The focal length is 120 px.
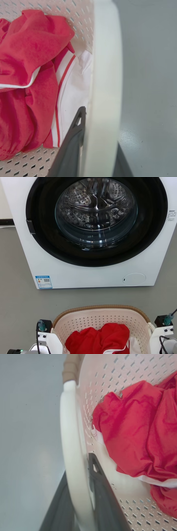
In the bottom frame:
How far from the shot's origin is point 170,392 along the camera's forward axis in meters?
0.163

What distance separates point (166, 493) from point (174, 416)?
0.101 m

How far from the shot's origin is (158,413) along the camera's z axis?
172 millimetres

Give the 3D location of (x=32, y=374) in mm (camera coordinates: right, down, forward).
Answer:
(-204, -252, 420)

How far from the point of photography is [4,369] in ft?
1.384

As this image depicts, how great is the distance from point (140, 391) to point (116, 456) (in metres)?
0.104

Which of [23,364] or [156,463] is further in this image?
[23,364]

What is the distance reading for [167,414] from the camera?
165mm

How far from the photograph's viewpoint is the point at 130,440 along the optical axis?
18.5cm

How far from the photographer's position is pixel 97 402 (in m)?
0.181

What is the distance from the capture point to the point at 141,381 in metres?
0.171

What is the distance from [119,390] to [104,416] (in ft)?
0.146

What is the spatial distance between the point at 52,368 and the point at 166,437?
0.441 meters

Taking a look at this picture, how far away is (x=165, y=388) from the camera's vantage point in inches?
6.92

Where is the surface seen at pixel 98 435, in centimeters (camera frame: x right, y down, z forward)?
(1.7, -1.2, 19.7)

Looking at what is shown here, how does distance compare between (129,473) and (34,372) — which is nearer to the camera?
(129,473)

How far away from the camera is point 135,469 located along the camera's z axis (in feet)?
0.604

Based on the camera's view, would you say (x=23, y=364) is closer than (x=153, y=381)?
No

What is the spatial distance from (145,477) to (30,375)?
483mm

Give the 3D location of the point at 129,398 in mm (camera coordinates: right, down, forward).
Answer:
(63, -67, 182)

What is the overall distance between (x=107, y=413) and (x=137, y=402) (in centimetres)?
4.8
